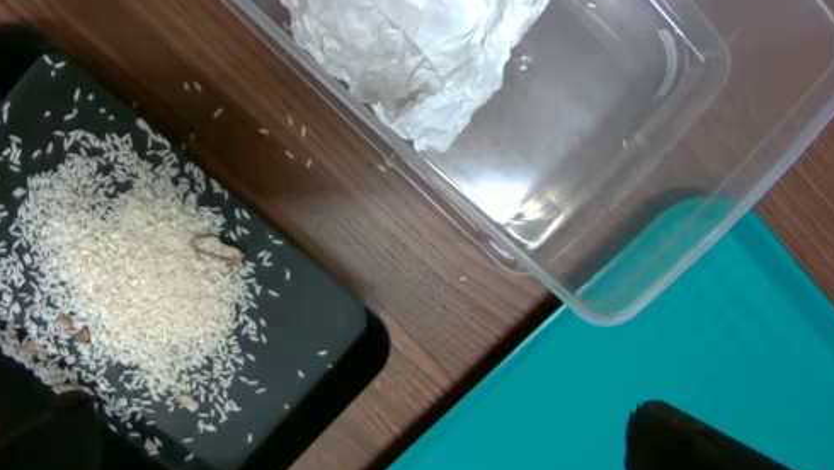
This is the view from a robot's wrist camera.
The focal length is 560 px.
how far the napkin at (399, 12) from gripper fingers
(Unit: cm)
Roughly 23.5 centimeters.
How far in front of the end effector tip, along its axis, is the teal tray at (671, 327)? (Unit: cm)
Something like 23.2 centimeters.
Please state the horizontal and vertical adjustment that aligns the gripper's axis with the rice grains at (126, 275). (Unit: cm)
Move 14.4 centimeters left and 10.1 centimeters down.
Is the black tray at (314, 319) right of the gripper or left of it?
Left, judging by the image.
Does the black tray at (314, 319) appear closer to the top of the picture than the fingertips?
Yes.
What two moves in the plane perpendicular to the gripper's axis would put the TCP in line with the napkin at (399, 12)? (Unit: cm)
Move the gripper 1.7 centimeters right and 4.6 centimeters up.
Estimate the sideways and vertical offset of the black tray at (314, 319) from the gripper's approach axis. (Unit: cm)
Shift 3.3 centimeters left and 13.4 centimeters down.
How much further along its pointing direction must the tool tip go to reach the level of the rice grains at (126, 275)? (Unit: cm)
Estimated 21.5 centimeters.
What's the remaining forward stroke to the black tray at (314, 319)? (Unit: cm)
About 21.7 centimeters along the axis.
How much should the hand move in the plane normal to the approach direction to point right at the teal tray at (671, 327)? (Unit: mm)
Move 205 millimeters right and 151 millimeters down.
